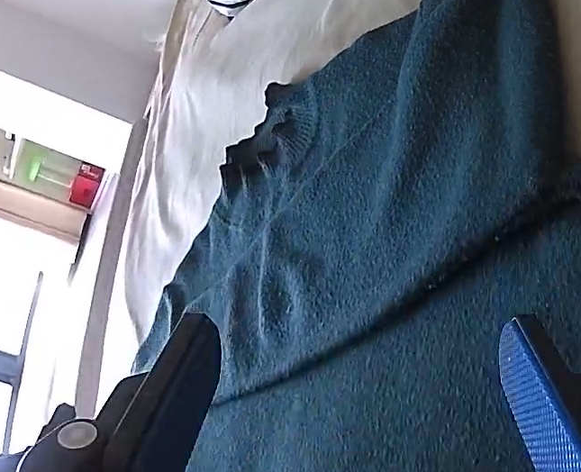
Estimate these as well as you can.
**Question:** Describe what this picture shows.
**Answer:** A dark teal knitted garment lies folded on a pale cloth in front of a gripper, with a bright window area and a shelf-like ledge off to the left.

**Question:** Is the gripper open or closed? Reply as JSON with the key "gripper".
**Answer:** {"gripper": "open"}

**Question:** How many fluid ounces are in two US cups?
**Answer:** There are 16 US fluid ounces in two US cups.

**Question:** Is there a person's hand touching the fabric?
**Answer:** No, there is no hand touching the fabric.

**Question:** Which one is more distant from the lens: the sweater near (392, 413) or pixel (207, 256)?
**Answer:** Pixel (207, 256).

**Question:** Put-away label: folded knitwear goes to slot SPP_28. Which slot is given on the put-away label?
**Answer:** Slot SPP_28.

